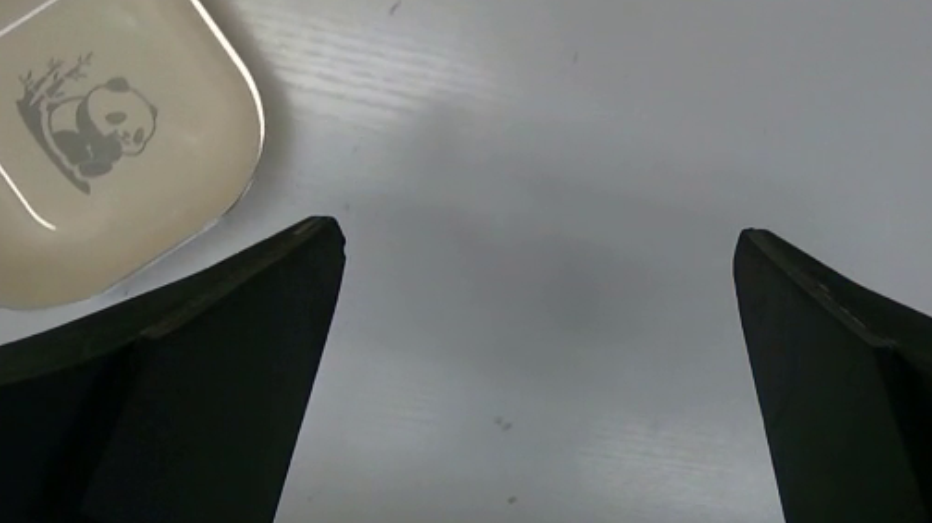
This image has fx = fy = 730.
[request] Pushing it toward the image centre, which direction does the plate at <117, 113> go: left or right?
[reply] right
[request] If the plate at <117, 113> were knocked straight sideways toward the farther of the photo's left and right edges, which edge would it head for, right or left?
[reply] right
